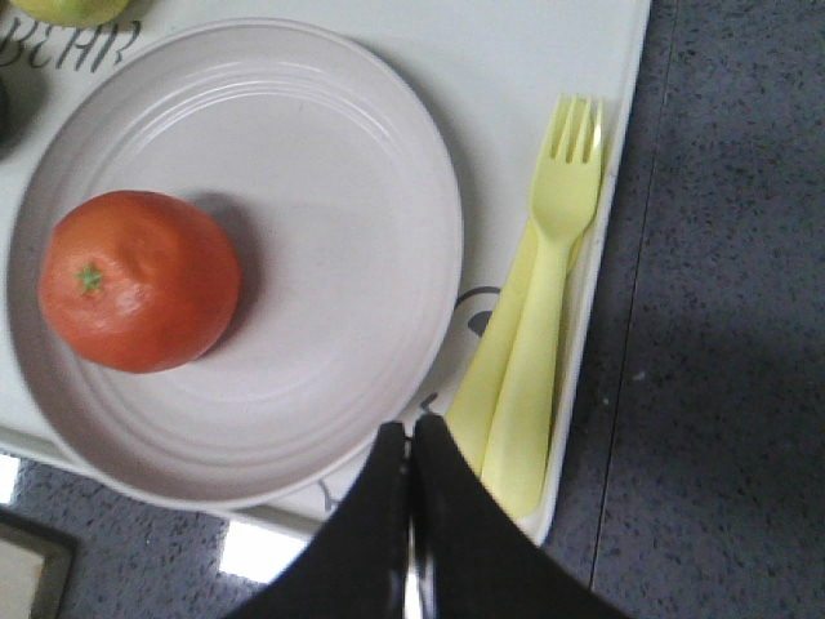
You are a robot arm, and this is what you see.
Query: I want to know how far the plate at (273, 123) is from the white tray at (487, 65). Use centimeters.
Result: Around 9.8 cm.
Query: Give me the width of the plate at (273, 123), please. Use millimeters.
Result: 197 mm
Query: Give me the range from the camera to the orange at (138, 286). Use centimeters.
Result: Approximately 22.1 cm.
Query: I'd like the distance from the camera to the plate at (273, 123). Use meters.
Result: It's roughly 0.288 m from the lens.
